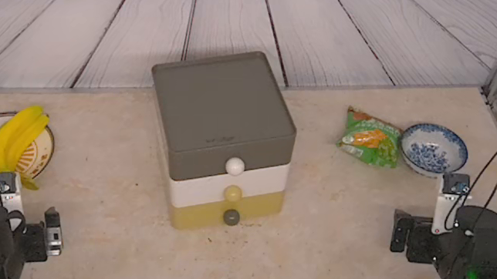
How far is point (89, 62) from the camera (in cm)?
122.6
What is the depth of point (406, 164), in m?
1.065
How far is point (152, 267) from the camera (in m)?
0.978
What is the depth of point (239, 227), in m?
1.016
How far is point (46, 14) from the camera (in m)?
1.133
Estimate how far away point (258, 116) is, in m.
0.908
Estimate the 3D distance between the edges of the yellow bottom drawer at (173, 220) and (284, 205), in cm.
19.5
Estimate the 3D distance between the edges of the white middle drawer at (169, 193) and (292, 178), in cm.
20.1
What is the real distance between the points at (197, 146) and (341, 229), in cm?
33.4
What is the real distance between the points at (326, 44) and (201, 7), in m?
0.271
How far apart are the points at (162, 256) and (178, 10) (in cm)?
46.8
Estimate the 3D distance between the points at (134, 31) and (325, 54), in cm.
39.5
